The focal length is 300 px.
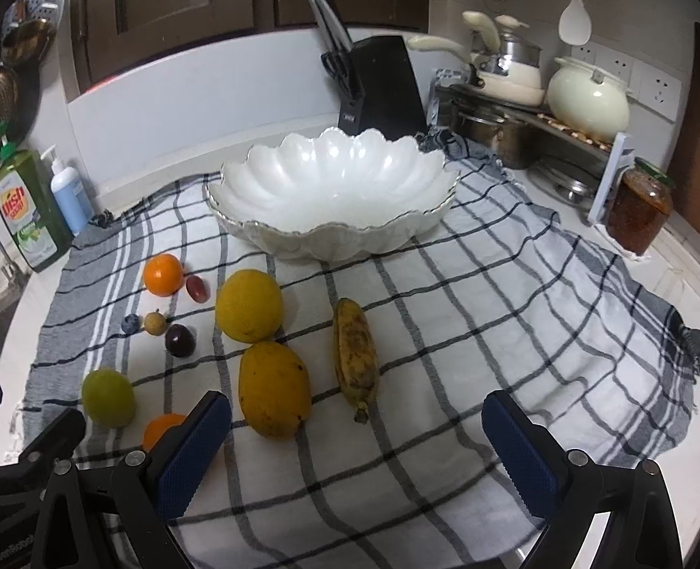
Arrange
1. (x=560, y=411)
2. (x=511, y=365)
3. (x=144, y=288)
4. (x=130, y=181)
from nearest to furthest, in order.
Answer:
(x=560, y=411) < (x=511, y=365) < (x=144, y=288) < (x=130, y=181)

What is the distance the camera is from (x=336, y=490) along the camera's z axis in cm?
15.7

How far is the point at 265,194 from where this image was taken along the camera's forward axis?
0.391m

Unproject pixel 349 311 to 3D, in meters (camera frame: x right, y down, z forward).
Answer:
(-0.001, 0.021, 0.231)

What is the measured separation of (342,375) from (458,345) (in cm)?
10.2

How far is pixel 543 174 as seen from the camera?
20.21 inches

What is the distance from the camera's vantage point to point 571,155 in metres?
0.469

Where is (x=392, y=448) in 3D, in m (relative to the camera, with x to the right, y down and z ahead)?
(0.027, 0.106, 0.177)

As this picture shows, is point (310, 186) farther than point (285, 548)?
Yes

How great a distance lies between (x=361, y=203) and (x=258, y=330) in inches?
9.49

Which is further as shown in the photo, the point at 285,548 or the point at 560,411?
the point at 560,411

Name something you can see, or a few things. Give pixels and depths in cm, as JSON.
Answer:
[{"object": "white bowl", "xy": [332, 186], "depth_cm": 41.9}]

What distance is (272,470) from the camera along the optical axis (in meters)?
0.166

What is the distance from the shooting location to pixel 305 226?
356 mm

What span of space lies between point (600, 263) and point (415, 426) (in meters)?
0.316

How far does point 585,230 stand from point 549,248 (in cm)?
14.5

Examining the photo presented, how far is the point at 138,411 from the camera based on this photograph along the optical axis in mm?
190

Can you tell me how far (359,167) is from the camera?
42.5 centimetres
